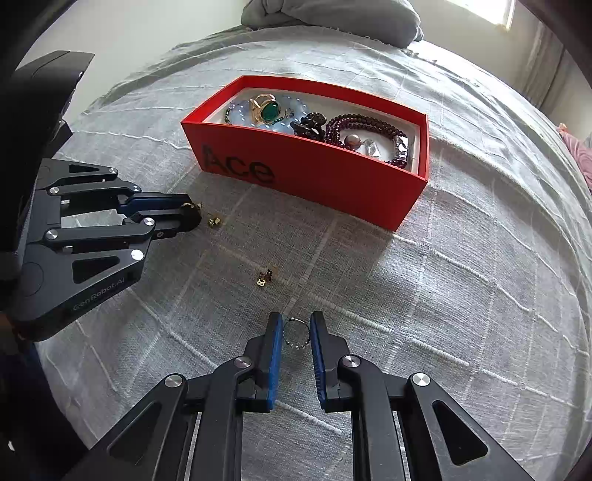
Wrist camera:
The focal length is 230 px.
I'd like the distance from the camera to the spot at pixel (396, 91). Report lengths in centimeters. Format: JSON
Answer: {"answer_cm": 24.7}
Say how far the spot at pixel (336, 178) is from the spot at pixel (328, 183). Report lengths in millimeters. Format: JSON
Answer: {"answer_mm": 9}
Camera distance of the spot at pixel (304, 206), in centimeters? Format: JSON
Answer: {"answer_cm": 16.6}
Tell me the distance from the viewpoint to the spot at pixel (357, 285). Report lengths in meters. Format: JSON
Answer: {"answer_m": 0.141}
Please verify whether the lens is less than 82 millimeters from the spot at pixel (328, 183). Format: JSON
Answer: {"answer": false}
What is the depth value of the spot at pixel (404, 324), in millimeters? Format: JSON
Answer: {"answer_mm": 131}
